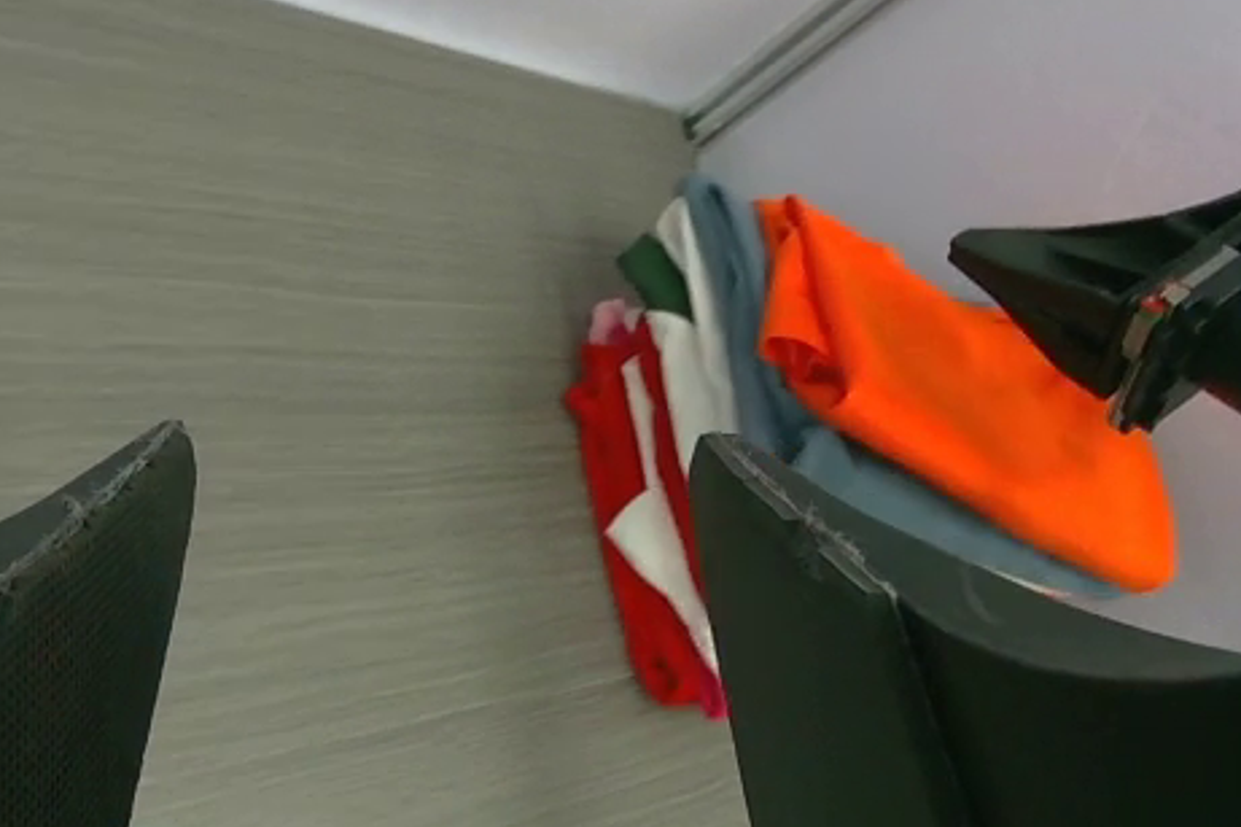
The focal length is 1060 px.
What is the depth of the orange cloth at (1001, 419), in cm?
56.7
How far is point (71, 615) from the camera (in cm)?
10.1
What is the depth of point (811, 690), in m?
0.102
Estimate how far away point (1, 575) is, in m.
0.092
